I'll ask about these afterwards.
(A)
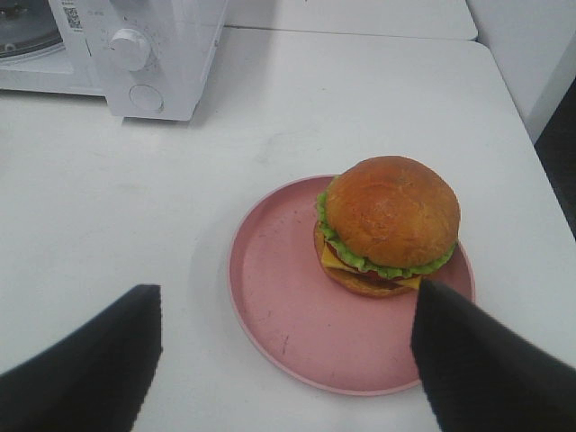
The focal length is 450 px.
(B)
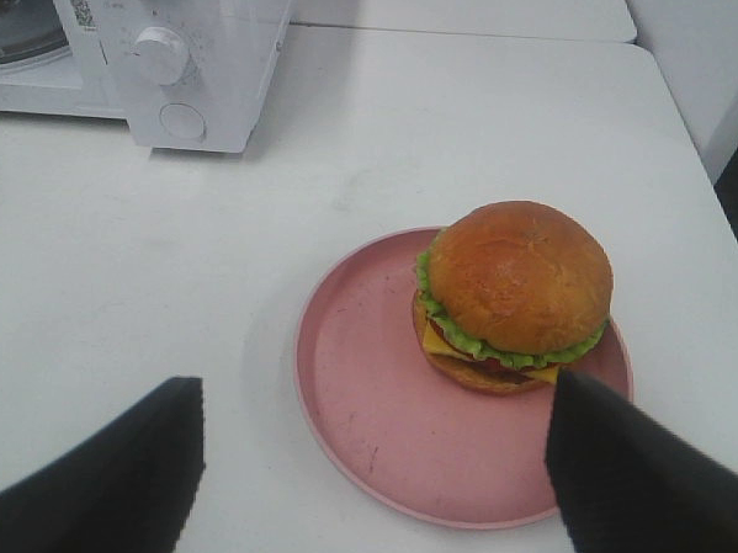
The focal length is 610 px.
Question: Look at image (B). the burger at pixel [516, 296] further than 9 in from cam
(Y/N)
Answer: Y

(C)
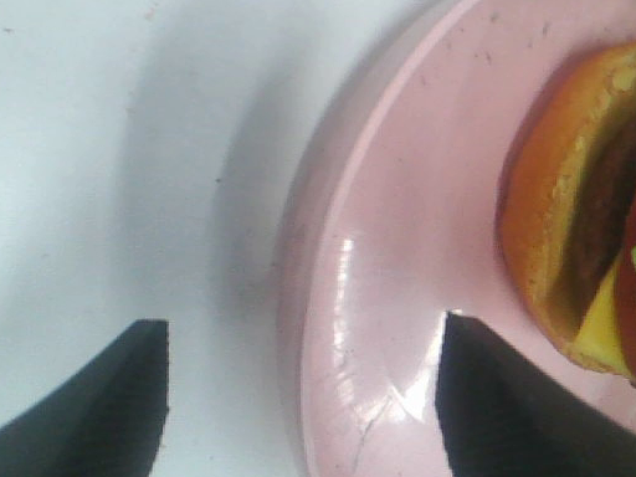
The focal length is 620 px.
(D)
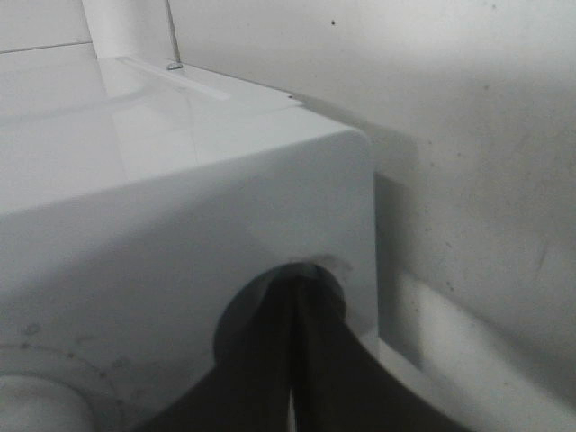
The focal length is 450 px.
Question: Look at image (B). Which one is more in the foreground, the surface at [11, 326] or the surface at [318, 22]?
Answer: the surface at [11, 326]

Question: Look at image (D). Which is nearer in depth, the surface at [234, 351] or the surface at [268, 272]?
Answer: the surface at [234, 351]

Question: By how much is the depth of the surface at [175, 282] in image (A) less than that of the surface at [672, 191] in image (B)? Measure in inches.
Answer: 5.2 in

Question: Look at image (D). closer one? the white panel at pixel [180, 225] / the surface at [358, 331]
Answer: the white panel at pixel [180, 225]

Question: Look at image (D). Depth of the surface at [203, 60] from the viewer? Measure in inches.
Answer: 10.9 in

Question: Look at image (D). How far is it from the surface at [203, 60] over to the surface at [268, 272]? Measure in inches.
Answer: 8.1 in

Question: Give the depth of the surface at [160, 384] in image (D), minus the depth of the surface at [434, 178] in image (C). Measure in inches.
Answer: -3.5 in

